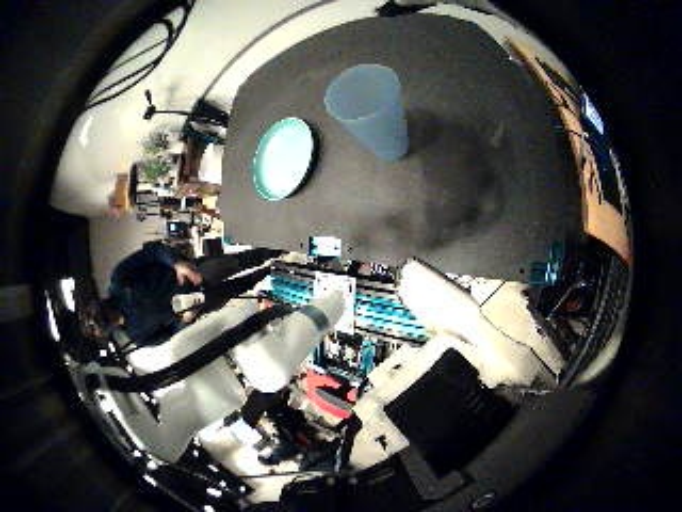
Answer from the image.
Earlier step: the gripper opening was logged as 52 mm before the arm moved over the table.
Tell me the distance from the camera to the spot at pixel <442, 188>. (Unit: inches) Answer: about 10.5 inches
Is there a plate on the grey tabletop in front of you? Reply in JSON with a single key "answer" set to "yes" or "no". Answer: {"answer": "yes"}
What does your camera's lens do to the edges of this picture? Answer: Fisheye distortion with dark edges
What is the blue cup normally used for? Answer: It is normally used for holding drinks.
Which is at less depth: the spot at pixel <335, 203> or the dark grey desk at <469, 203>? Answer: the dark grey desk at <469, 203>
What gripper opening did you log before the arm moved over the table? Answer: 52 mm
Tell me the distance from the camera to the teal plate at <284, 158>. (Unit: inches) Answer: about 17.4 inches
